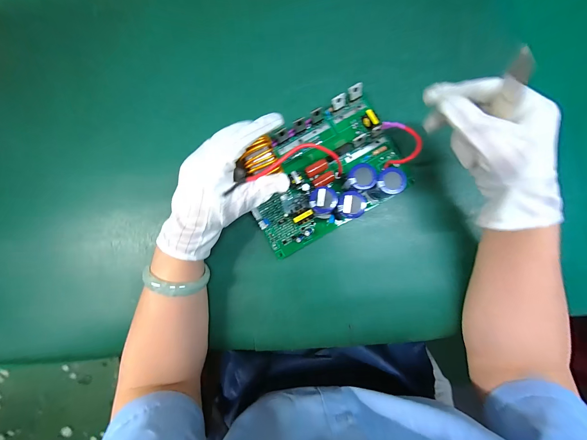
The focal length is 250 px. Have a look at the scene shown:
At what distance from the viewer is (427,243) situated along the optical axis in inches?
12.69

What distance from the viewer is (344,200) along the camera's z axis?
0.888 feet

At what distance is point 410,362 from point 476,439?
0.168 meters

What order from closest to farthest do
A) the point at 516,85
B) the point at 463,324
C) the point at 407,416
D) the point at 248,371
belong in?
the point at 516,85 → the point at 407,416 → the point at 463,324 → the point at 248,371

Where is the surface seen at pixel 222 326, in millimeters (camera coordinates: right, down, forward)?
(-91, 136, 321)

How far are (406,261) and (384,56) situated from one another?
27.2 cm

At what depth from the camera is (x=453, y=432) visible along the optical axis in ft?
0.738

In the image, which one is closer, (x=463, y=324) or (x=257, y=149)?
(x=257, y=149)

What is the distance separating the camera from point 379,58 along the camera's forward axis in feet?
1.103

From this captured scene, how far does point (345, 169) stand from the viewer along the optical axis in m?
0.321

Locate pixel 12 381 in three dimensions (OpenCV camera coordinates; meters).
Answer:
(-0.512, 0.295, 0.458)

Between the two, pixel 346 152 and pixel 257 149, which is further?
pixel 346 152

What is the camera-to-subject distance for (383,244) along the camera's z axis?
32.5 cm

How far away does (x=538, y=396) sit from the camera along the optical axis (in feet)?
0.780

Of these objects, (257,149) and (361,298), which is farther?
(361,298)

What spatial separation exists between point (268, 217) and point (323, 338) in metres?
0.166

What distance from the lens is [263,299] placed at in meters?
0.321

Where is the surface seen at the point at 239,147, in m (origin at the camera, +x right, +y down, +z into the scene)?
(-0.054, -0.073, 0.253)

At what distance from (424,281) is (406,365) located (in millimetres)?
149

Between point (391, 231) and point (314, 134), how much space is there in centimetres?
16.0

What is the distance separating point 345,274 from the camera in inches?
12.62

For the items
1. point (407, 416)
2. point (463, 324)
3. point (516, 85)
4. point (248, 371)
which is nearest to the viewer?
point (516, 85)

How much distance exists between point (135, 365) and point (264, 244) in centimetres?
18.8
